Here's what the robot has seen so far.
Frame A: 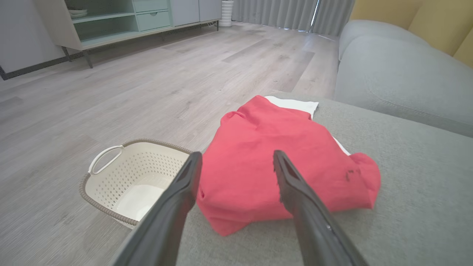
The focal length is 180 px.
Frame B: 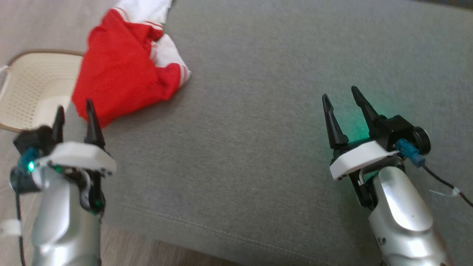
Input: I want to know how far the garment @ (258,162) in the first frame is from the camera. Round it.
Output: 17 centimetres.
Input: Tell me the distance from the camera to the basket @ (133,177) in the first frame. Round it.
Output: 61 centimetres.
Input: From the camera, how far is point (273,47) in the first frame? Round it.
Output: 213 centimetres.
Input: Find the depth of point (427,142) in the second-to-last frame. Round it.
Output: 27 centimetres.
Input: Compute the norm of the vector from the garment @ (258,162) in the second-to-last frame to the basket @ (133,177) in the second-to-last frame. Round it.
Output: 58 centimetres.
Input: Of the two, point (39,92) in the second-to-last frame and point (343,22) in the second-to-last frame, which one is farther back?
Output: Point (343,22) in the second-to-last frame.
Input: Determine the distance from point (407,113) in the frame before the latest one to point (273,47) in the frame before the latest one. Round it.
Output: 197 centimetres.
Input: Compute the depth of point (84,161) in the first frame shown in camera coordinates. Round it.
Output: 69 centimetres.
